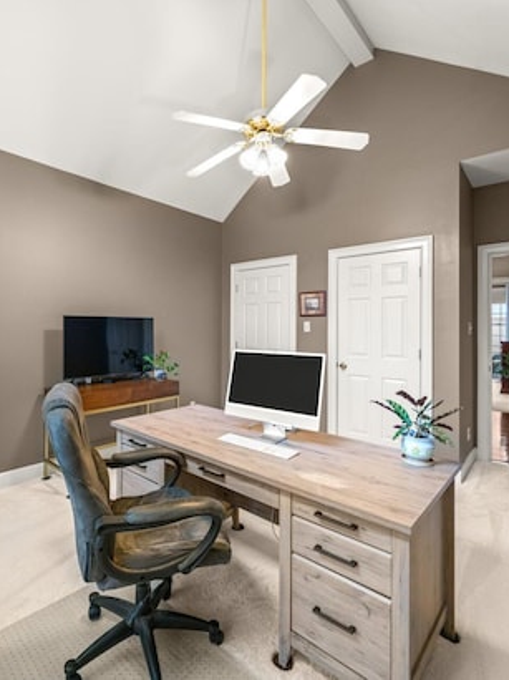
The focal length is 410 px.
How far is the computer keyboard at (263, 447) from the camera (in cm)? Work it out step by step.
Edges: (222, 435), (296, 455)
True span ≈ 35.5 cm
Span in pixels = √((296 − 222)² + (455 − 435)²) = 77 px
Distance from the camera = focal length × true span ÷ span in pixels = 410 × 35.5 ÷ 77 = 189.0 cm
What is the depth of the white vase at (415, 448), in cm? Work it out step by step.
Edges: (400, 449), (435, 449)
True span ≈ 13.8 cm
Span in pixels = 435 − 400 = 35 px
Distance from the camera = focal length × true span ÷ span in pixels = 410 × 13.8 ÷ 35 = 161.7 cm
